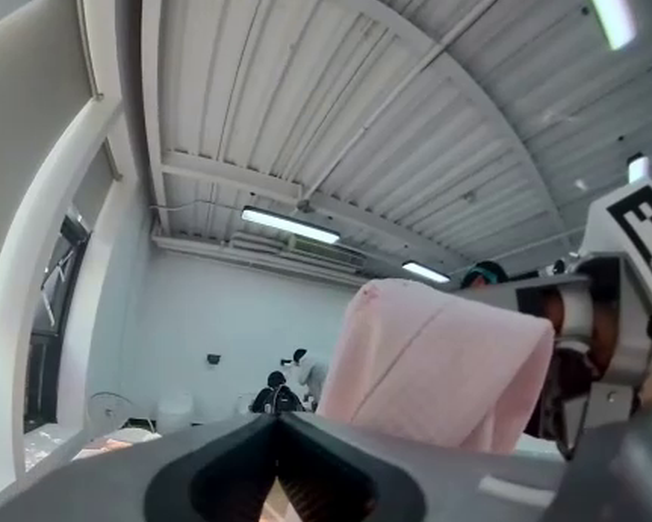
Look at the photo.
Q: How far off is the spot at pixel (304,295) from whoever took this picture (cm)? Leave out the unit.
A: 384.7
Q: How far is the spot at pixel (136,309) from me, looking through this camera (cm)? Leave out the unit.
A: 211.4
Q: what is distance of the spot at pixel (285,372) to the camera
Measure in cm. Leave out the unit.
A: 315.8
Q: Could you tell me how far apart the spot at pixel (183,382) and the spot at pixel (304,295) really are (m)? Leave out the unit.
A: 2.337
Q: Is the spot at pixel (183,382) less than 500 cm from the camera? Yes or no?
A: yes
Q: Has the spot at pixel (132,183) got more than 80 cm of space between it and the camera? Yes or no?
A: yes
